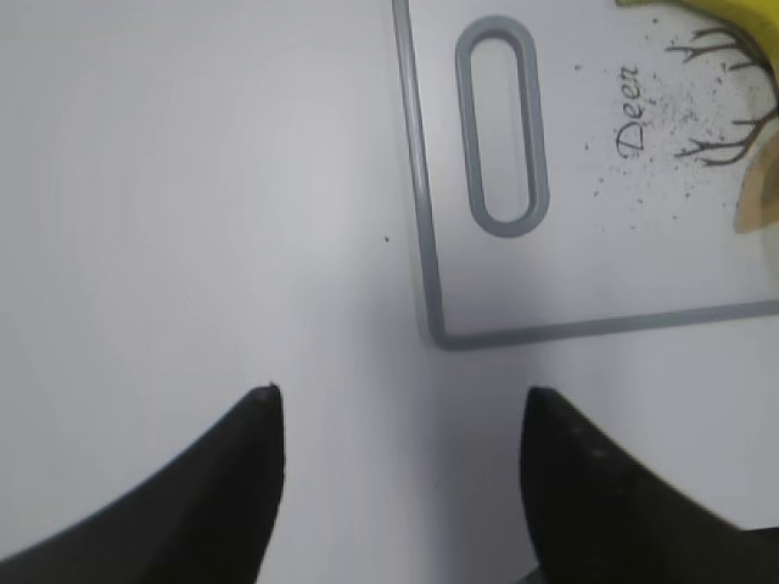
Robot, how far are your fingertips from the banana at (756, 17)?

273 mm

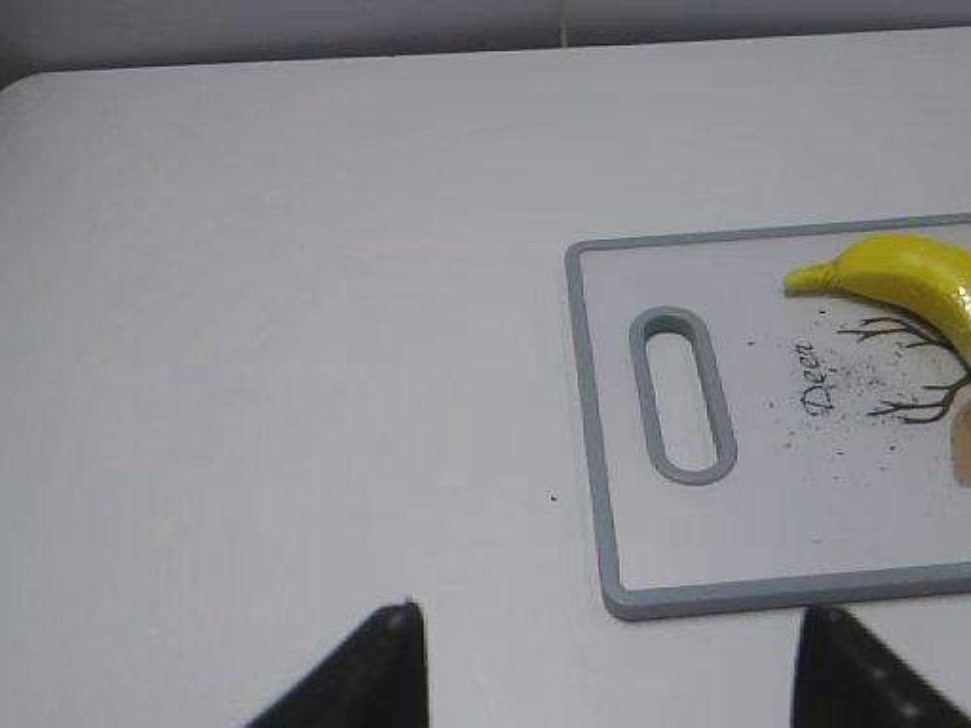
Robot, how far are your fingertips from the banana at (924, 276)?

383 mm

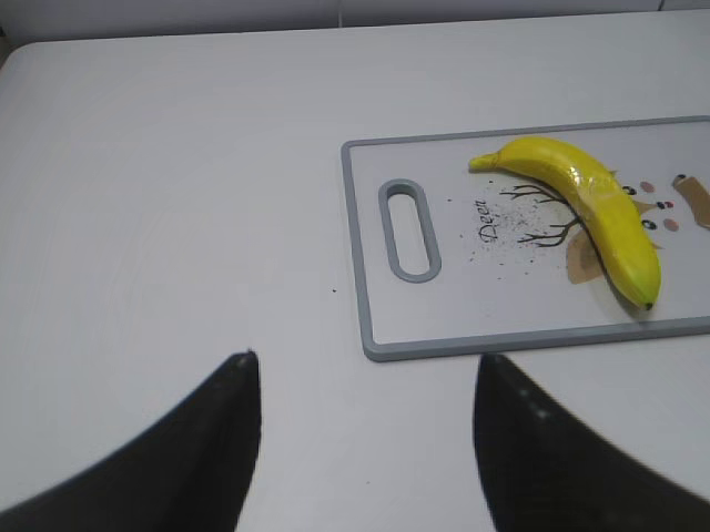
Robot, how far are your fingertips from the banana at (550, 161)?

383 mm

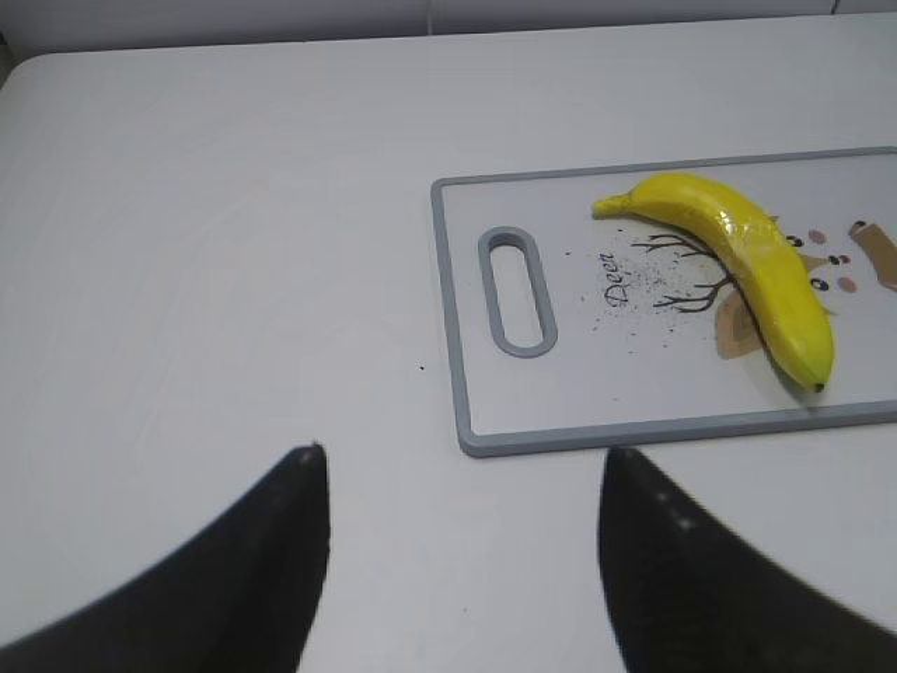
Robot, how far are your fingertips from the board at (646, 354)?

314 mm

